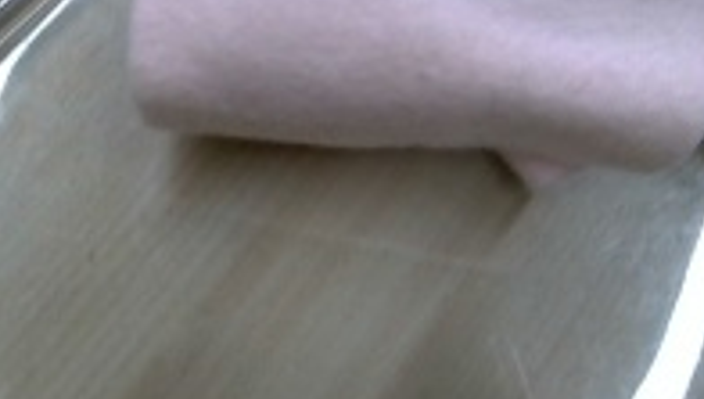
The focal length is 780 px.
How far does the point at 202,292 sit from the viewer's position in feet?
0.443

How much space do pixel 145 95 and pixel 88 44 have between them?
38mm

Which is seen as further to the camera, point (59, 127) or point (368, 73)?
point (59, 127)

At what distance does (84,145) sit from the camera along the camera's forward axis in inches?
5.51

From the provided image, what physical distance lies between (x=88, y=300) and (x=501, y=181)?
78 mm

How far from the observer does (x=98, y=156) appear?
140mm

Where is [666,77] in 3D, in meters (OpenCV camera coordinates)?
(0.043, -0.017, 0.111)

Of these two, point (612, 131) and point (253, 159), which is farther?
point (253, 159)

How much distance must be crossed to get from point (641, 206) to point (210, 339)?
8.4 cm

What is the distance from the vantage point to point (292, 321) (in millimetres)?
136

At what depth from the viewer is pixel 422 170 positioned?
147 mm

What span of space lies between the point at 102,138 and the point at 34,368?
0.043m

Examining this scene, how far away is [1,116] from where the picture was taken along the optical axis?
0.139 m

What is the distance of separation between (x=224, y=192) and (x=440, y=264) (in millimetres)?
41

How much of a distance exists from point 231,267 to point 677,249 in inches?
3.25

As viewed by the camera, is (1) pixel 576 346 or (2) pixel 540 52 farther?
(1) pixel 576 346

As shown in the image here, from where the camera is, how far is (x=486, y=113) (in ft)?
0.377

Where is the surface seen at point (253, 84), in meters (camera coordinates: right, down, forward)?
(-0.015, -0.017, 0.114)

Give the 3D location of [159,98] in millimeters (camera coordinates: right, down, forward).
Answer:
(-29, -15, 116)

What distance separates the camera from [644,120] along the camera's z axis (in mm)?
112

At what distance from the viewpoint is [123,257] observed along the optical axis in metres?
0.135
